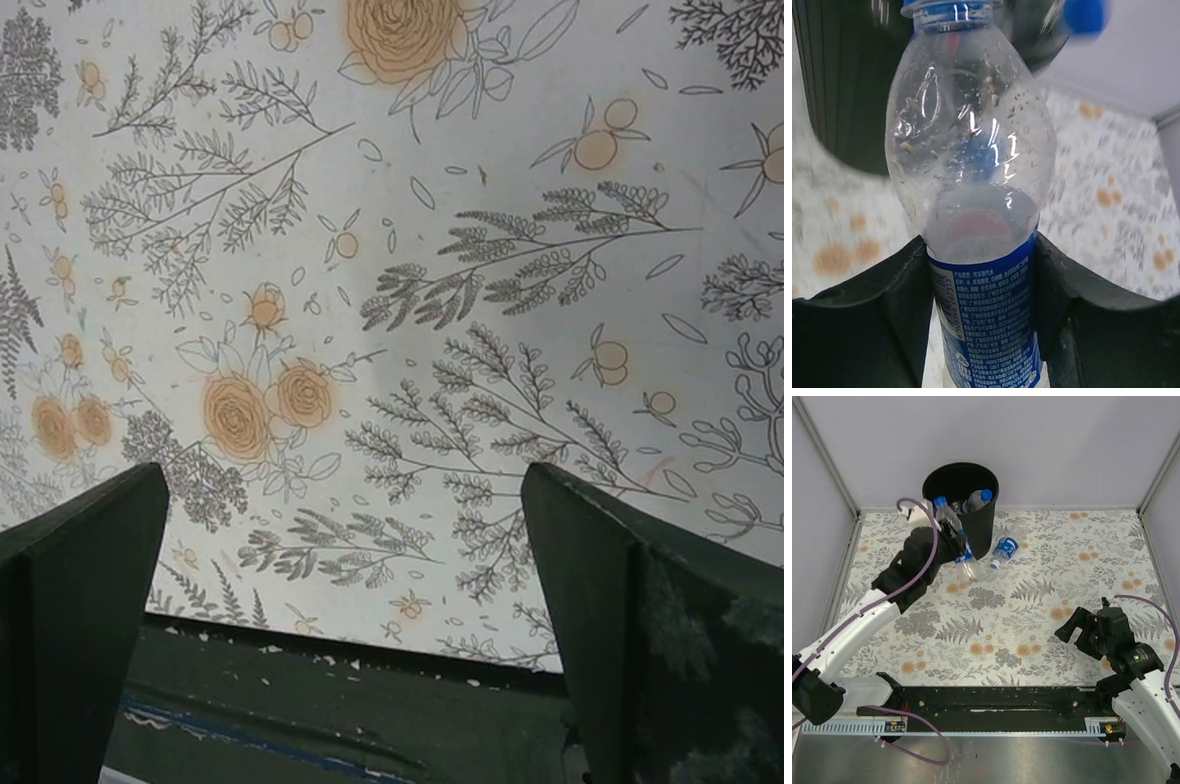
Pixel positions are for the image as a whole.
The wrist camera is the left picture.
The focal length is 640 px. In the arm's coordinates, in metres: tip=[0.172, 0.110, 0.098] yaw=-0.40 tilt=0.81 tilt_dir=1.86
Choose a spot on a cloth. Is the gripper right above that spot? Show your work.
Cloth: pixel (358, 245)
Going straight down, the gripper lands at: (486, 395)
Offset right in the image ≈ -0.051 m
Offset up in the image ≈ 0.049 m
Image right, in the arm's axes = (cos(yaw), sin(yaw)) = (cos(-0.40), sin(-0.40)) = (0.921, -0.389)
Image up, in the arm's axes = (-sin(yaw), cos(yaw)) = (0.389, 0.921)
Move = offset right × image right + offset up × image up = -0.051 × (0.921, -0.389) + 0.049 × (0.389, 0.921) = (-0.028, 0.065) m
Goal = tip + move = (0.172, 0.110) + (-0.028, 0.065) = (0.144, 0.175) m
Length of the move = √((-0.028)² + 0.065²) = 0.071 m
Lined up (within 0.02 m)? 0.071 ≥ 0.02, so no
